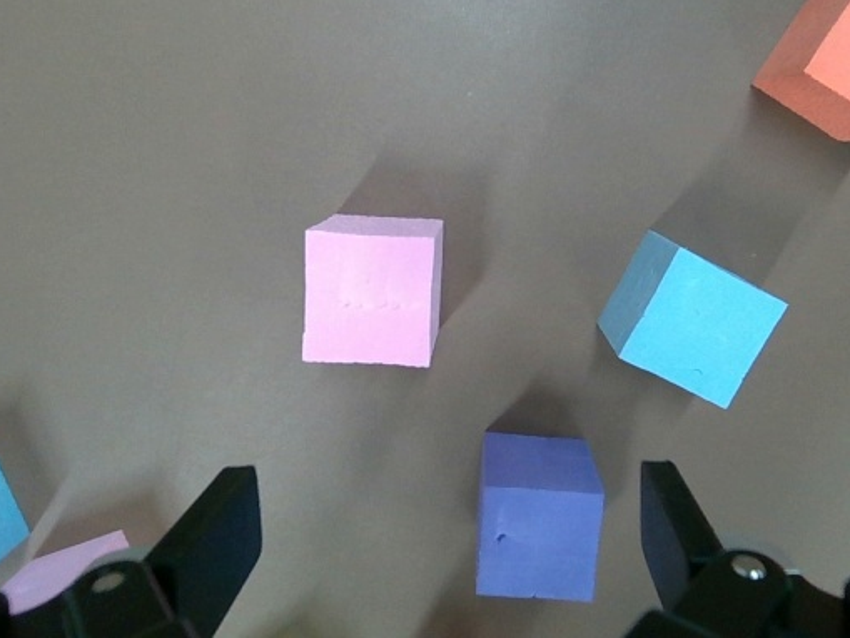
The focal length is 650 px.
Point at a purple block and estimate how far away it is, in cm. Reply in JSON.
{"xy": [543, 491], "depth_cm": 31.6}
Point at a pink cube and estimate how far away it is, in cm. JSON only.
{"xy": [373, 303], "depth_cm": 30.0}
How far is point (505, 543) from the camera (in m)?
0.320
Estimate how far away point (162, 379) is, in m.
0.367
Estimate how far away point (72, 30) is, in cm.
33.7
